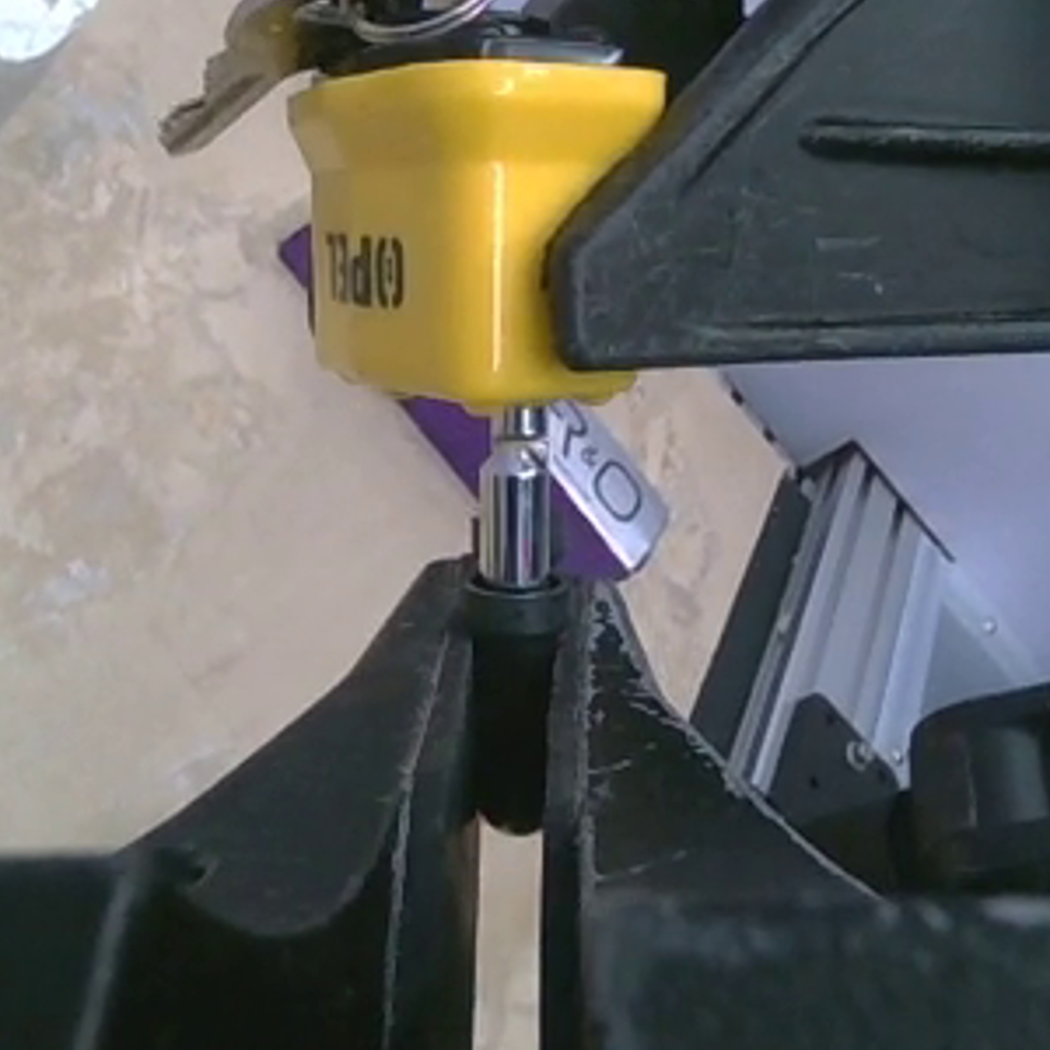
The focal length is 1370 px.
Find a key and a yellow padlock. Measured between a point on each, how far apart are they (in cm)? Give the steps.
Key: pixel (278, 36), depth ≈ 14.4 cm
Yellow padlock: pixel (449, 169), depth ≈ 13.3 cm
Offset across the image ≈ 2.5 cm
Depth offset = 14.4 - 13.3 = 1.1 cm
Straight-line distance = sqrt(offset across the image^2 + depth offset^2) = sqrt(2.5^2 + 1.1^2) = 2.7 cm
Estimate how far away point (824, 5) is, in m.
0.140
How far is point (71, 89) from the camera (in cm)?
50.3
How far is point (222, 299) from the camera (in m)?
0.508
